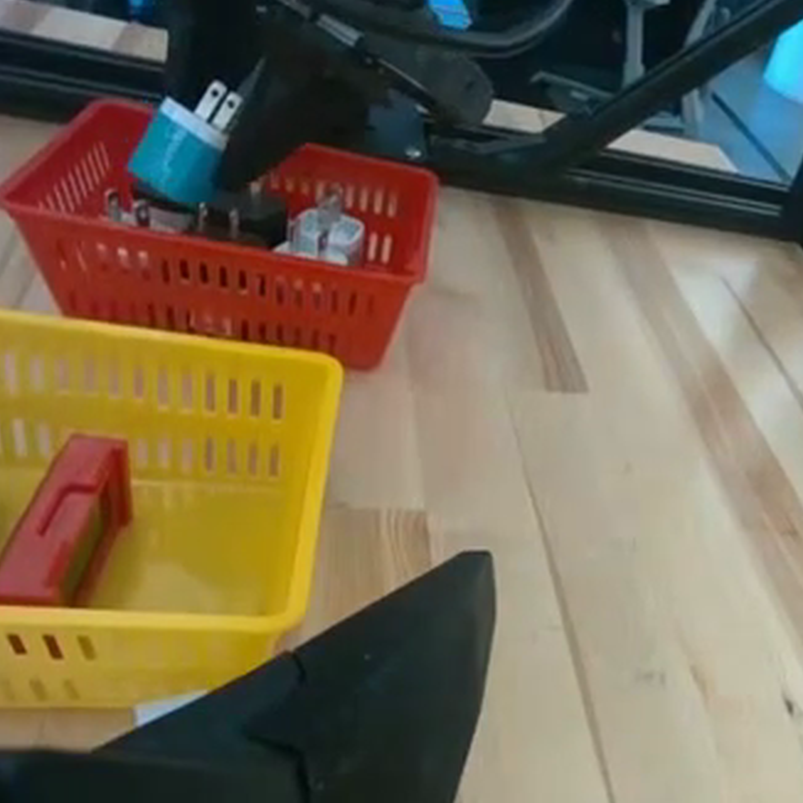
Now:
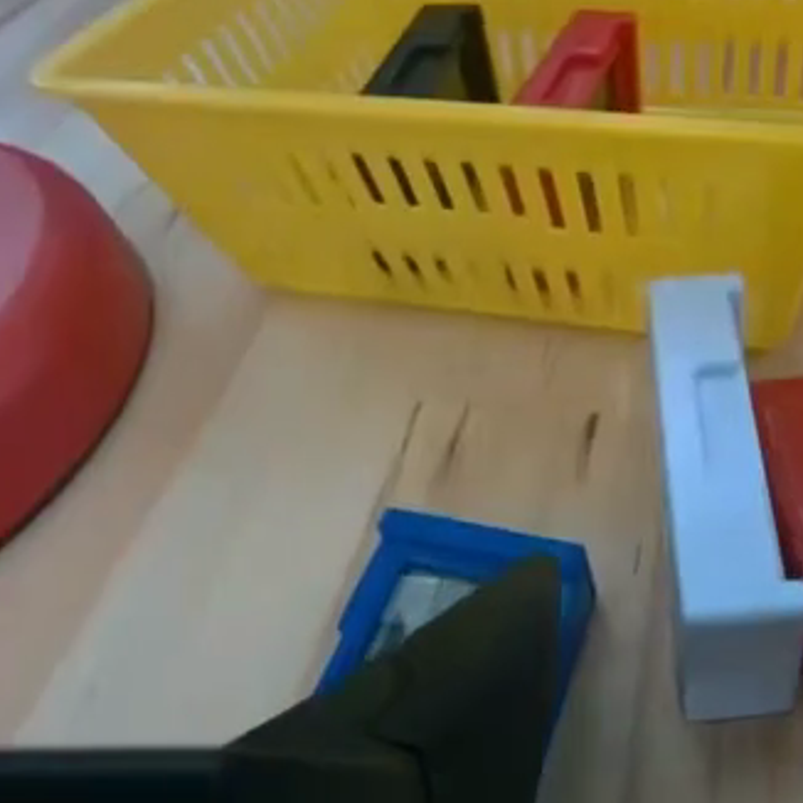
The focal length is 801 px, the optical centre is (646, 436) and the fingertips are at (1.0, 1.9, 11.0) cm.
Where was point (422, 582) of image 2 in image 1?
out of view
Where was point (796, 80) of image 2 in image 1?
[265, 466]
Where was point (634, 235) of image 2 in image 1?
[122, 661]
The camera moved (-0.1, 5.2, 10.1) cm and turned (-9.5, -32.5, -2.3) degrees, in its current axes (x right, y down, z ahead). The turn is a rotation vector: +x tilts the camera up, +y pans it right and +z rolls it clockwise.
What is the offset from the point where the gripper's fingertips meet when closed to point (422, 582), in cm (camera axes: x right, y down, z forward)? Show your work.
Same point in image 1: out of view, so can't triangulate
Depth by eye ≈ 12.3 cm
Right of the camera = (x − centre x) × depth / focal length = (422 − 646) × 12.3 / 801 = -3.4 cm
Down from the camera = (y − centre y) × depth / focal length = (582 − 436) × 12.3 / 801 = 2.2 cm
Offset = (right, down, depth) − fingertips = (-3.4, 2.2, 12.3) − (1.0, 1.9, 11.0) = (-4.4, 0.3, 1.3) cm
Would the fingertips close on that exact spot? maybe
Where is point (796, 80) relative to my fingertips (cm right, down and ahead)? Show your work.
Same point in image 1: (265, 466)
Lens distortion: small
Without the rotation = (265, 466) rotated by (9.5, 32.5, 2.3) degrees = (747, 327)
Parallax in y = 327 − 80 = 247 px
Pixels from centre = 327 − 436 = -109 px
Depth = (focal length × move down − pixels from centre × move ahead) / parallax = (801 × 5.2 − (-109) × 10.1) / 247 = (4165.2 − (-1100.9)) / 247 = 5266.1 / 247 = 21.3 cm
Right of the camera = (x − centre x) × depth / focal length = (796 − 646) × 21.3 / 801 = 4.0 cm
Down from the camera = (y − centre y) × depth / focal length = (80 − 436) × 21.3 / 801 = -9.5 cm
Offset = (right, down, depth) − fingertips = (4.0, -9.5, 21.3) − (1.0, 1.9, 11.0) = (3.0, -11.4, 10.3) cm
Would the fingertips close on that exact spot? no
